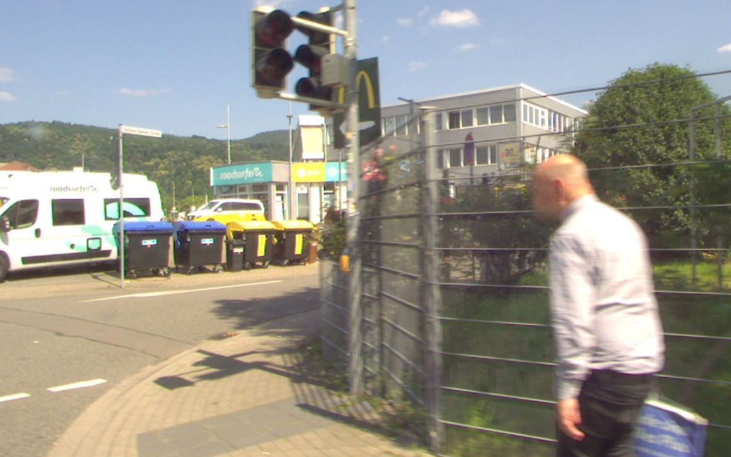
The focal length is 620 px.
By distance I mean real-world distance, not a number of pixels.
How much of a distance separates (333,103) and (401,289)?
176 cm

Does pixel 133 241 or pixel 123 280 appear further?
pixel 133 241

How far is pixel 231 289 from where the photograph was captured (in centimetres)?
1401

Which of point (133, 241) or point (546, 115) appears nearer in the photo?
point (133, 241)

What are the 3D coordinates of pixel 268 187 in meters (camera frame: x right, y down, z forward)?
(-7.74, -3.18, 50.47)

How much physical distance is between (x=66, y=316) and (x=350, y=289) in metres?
6.68

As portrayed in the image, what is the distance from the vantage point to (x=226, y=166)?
47198 millimetres

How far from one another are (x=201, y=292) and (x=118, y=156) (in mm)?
4332

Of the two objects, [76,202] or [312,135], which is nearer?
[76,202]

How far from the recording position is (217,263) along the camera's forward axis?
724 inches

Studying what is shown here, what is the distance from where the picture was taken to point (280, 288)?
14.0 metres

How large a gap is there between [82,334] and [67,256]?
29.4 feet

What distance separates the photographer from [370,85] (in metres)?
8.48

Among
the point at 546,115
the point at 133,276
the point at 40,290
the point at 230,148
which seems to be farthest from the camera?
the point at 546,115

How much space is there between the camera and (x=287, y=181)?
45.3 metres

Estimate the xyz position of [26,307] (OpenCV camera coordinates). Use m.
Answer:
(-6.08, 1.36, 11.78)

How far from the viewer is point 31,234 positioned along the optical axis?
53.5 ft

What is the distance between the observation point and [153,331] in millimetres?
9221

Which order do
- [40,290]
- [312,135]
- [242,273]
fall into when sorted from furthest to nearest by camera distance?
[312,135] > [242,273] > [40,290]

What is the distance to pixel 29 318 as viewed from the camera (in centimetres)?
1020

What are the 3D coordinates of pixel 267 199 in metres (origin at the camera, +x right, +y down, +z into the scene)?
(-7.76, -2.24, 50.52)

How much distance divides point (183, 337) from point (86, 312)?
2833mm

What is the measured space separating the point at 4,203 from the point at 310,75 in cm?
1369
